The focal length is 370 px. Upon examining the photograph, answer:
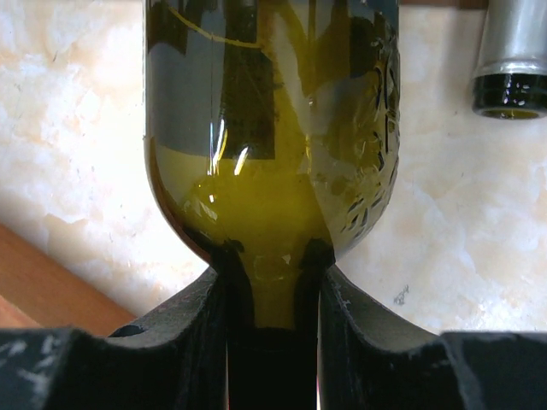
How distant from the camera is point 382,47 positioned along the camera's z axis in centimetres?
10.2

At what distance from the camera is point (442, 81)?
0.17 meters

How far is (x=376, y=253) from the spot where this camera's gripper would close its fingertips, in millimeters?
52

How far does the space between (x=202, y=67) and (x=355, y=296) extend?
70mm

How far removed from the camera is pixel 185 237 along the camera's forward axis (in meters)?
0.11

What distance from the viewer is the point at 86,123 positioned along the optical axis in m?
0.22

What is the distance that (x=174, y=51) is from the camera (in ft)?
0.32

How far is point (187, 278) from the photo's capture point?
0.20 metres

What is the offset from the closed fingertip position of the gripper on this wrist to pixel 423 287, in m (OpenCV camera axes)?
(0.067, 0.016, 0.016)

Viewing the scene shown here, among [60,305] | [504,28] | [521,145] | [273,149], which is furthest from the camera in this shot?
[60,305]

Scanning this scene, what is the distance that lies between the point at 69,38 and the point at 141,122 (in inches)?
2.89

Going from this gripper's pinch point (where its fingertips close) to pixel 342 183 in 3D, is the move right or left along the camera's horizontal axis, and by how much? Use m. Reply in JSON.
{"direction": "right", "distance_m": 0.017}

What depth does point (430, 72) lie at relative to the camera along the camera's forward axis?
167 millimetres

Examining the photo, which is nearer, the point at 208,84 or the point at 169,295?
the point at 208,84

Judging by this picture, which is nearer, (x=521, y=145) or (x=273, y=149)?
(x=273, y=149)

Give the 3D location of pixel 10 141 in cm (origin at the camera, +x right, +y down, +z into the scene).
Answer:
(-16.2, -3.9, 23.2)

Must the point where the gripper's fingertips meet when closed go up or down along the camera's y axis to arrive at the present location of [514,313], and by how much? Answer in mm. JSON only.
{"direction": "down", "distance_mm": 25}

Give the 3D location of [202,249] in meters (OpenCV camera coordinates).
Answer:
(-0.021, 0.013, 0.108)

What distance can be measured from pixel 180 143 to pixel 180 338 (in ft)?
0.17

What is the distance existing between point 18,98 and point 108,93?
66 mm

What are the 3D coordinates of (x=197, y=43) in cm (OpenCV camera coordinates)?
(-1.9, -4.0, 9.3)

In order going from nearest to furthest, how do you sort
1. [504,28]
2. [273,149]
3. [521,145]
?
[273,149], [504,28], [521,145]

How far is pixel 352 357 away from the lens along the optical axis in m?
0.07

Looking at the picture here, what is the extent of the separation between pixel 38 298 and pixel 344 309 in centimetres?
16.3

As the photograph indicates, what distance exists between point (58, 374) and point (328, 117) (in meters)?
0.08

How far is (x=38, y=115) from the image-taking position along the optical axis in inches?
8.93

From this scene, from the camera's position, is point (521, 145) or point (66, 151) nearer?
point (521, 145)
